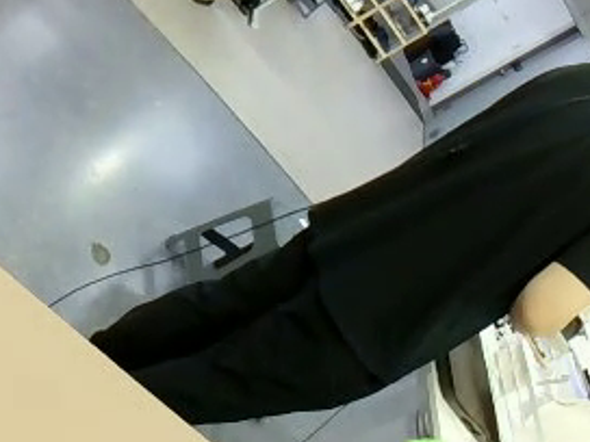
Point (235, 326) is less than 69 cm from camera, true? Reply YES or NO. NO
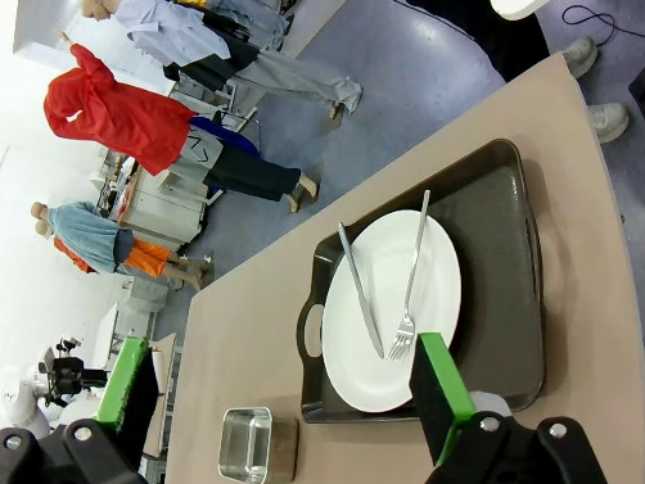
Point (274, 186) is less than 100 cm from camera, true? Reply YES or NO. NO
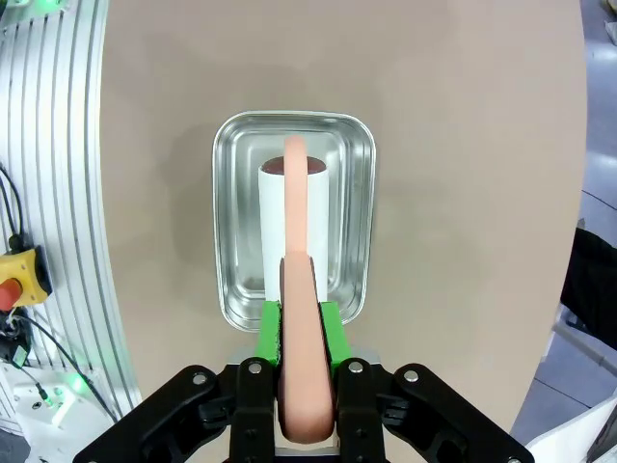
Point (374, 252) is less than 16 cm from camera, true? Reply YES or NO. NO
